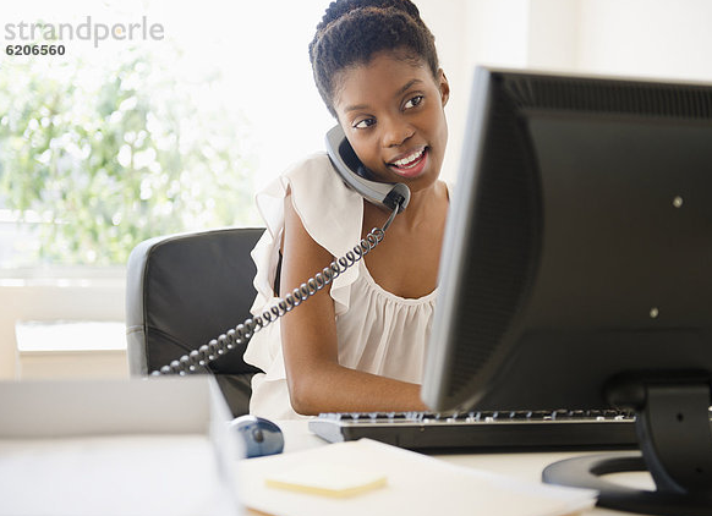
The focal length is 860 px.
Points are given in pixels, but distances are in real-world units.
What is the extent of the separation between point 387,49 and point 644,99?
75 cm

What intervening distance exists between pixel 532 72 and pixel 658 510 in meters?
0.39

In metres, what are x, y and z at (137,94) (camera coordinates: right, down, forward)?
(-0.74, -0.56, 2.94)

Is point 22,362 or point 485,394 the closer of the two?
point 485,394

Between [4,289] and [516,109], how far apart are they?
7.79ft

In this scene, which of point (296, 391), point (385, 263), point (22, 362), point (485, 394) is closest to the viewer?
point (485, 394)

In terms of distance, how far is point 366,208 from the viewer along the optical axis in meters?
1.57

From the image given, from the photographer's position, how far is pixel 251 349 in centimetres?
163

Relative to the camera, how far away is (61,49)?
9.49 feet

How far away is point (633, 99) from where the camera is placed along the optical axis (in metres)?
0.76

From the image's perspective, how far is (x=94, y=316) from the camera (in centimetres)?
287

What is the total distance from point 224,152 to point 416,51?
1.64m

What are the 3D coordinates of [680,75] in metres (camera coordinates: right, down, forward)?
(0.91, -0.52, 2.44)

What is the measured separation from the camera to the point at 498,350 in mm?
752

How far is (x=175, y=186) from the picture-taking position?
9.82 ft

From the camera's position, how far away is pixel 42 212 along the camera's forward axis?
2924mm

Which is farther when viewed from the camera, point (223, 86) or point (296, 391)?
point (223, 86)

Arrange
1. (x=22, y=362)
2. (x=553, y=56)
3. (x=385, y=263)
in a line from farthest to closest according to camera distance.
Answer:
(x=553, y=56), (x=22, y=362), (x=385, y=263)

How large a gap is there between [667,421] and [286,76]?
2489 mm

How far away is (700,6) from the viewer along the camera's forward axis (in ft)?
7.79

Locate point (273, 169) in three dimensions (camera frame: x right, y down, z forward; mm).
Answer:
(-298, -320, 3114)

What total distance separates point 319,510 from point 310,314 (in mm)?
776

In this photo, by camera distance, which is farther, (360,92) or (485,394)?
(360,92)
